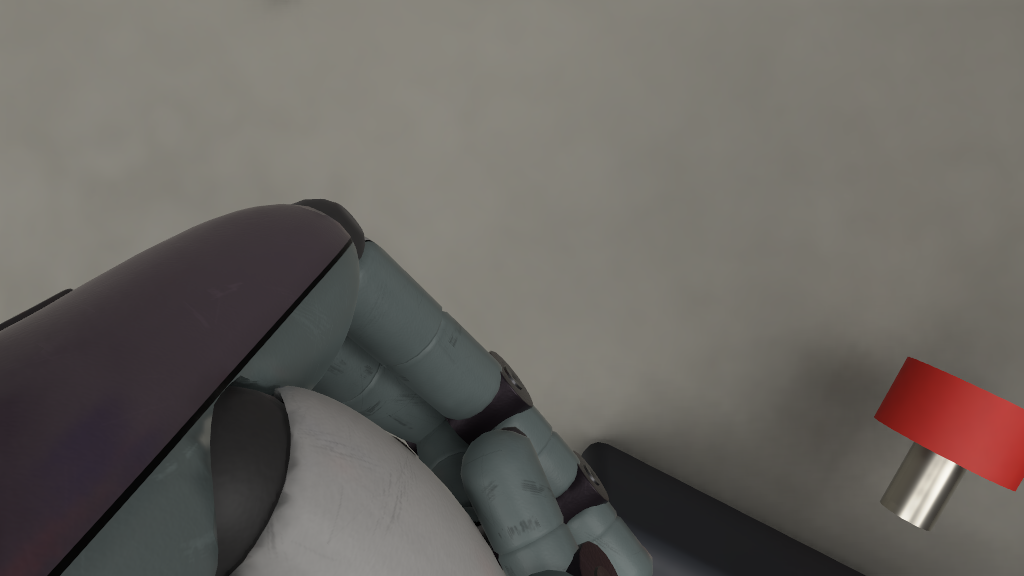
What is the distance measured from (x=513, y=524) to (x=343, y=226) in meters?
0.06

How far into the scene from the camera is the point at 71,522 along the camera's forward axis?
0.198ft

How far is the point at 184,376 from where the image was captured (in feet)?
0.25

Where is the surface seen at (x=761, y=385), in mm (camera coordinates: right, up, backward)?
(107, -42, -323)

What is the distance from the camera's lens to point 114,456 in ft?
0.22

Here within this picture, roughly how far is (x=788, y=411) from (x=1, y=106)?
38.3 centimetres

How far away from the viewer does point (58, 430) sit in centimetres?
6.5

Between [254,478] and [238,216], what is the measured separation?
0.05 metres

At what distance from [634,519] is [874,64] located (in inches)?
8.23

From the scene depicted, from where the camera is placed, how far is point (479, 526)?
0.15 metres

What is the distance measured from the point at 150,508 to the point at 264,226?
52 mm

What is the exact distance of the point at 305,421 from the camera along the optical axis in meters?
0.08

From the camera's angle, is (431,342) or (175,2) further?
(175,2)

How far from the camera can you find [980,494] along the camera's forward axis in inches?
12.47

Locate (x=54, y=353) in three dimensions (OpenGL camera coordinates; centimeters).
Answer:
(-4.4, -0.6, -7.2)

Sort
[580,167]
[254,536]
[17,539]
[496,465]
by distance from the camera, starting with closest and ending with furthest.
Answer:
[17,539]
[254,536]
[496,465]
[580,167]

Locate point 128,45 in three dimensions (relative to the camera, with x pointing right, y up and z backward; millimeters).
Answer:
(-174, 110, -343)

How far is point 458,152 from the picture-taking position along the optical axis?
33.0 centimetres

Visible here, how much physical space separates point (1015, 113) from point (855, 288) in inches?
3.66

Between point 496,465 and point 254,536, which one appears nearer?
point 254,536

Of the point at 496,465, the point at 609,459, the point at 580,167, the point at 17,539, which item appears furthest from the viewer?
the point at 580,167

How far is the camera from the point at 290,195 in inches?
13.38
